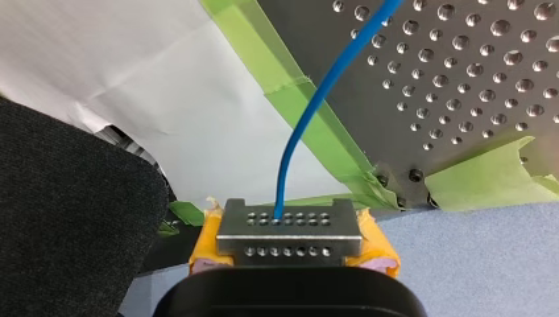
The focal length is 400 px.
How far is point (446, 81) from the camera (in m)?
0.244
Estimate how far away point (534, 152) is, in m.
0.259
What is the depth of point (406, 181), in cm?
32.5
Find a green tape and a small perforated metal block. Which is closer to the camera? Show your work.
Green tape: pixel (488, 181), depth ≈ 27.4 cm
Small perforated metal block: pixel (311, 238), depth ≈ 11.2 cm
Compare the depths: 11.2 < 27.4
Closer: small perforated metal block
